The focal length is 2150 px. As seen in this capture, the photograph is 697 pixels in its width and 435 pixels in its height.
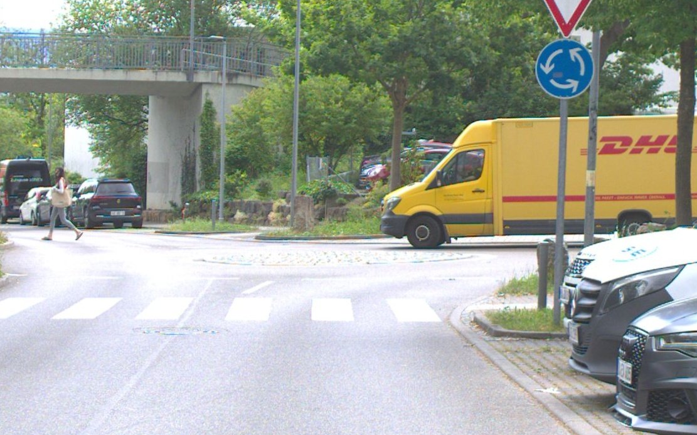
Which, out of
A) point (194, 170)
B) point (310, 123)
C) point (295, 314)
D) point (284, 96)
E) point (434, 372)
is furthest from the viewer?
point (194, 170)

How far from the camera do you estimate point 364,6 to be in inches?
2112

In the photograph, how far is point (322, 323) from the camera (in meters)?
24.2

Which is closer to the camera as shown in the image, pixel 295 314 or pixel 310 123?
pixel 295 314

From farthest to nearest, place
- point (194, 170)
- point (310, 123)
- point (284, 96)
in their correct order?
point (194, 170) → point (284, 96) → point (310, 123)

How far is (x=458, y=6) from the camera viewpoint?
52.8 meters

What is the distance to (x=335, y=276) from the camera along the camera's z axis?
110 feet

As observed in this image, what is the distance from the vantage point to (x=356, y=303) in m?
27.6

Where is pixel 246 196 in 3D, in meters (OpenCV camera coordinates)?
(-3.38, -0.68, 70.91)

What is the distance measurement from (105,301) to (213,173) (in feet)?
165

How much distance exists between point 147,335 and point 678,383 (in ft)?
37.2

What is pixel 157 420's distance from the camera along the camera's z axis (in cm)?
1442

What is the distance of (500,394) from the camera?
16.2 m

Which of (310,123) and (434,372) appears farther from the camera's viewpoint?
(310,123)

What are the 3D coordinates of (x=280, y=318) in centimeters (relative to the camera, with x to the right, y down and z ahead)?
(-78, 115, 2464)

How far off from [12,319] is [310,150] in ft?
154

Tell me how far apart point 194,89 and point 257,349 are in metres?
57.7

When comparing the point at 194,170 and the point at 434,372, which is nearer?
the point at 434,372

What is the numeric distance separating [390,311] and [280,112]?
47002 millimetres

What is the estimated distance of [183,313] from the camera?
25.2 m

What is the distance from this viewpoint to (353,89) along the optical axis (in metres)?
67.3

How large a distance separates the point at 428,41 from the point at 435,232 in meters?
9.83

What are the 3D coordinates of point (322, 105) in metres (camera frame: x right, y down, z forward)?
(-0.82, -3.49, 67.44)
